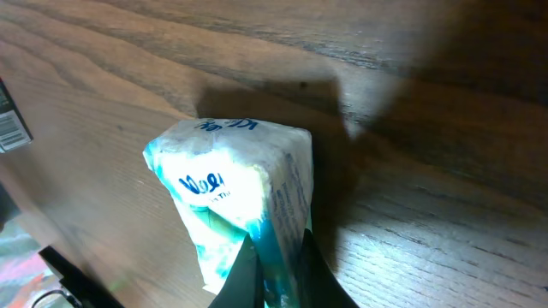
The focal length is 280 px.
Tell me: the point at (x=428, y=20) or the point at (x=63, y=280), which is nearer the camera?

the point at (x=428, y=20)

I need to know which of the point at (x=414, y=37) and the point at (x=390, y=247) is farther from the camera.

the point at (x=390, y=247)

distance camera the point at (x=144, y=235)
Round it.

~21 cm

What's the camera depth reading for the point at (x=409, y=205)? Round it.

~8 cm

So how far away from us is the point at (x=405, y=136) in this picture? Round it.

~7 cm

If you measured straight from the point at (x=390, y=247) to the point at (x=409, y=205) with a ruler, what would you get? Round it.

~2 cm

